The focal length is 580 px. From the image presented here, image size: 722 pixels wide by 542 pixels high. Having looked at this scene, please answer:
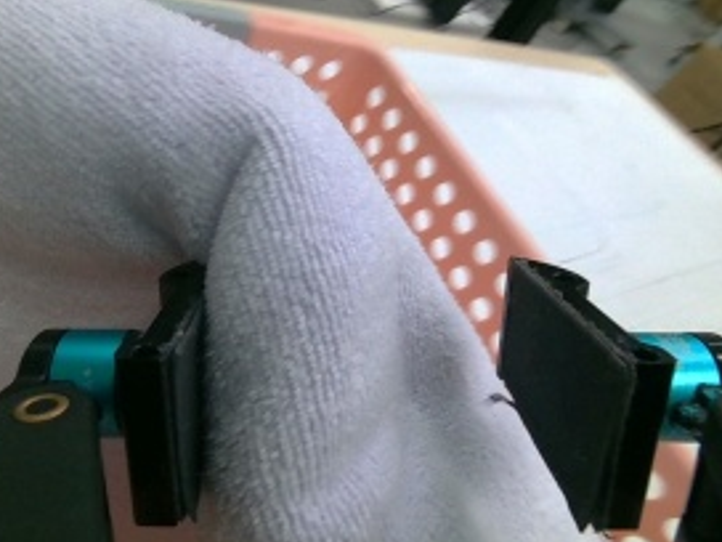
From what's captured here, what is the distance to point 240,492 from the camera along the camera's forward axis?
7.6 centimetres

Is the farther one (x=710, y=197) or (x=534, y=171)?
(x=710, y=197)

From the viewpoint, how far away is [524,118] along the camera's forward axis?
0.519m

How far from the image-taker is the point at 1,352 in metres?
0.103

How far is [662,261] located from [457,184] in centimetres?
29.7

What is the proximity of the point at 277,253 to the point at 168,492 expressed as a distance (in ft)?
0.111

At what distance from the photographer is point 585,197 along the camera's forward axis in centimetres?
47.0

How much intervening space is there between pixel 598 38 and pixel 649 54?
1.510 feet

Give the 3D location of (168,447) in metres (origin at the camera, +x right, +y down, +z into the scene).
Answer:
(-0.024, 0.022, 0.069)

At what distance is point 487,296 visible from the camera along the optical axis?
0.223 metres

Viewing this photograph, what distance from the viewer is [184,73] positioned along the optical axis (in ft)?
0.279

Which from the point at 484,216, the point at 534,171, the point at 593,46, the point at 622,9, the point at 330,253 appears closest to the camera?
the point at 330,253

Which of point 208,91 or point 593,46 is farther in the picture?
point 593,46

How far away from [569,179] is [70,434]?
0.472 metres

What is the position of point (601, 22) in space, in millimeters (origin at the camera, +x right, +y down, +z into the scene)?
(1503, -1566, 3764)

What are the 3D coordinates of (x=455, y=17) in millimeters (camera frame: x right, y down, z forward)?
(391, -1070, 2472)

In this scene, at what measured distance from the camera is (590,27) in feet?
11.668

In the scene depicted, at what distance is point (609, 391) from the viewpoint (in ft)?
0.247

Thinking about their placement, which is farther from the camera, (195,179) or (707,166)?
(707,166)

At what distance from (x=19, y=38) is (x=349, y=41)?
18.7 centimetres

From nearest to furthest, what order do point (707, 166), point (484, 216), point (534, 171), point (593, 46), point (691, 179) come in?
point (484, 216), point (534, 171), point (691, 179), point (707, 166), point (593, 46)

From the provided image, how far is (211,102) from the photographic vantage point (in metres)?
0.084

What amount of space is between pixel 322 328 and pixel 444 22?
8.612 ft
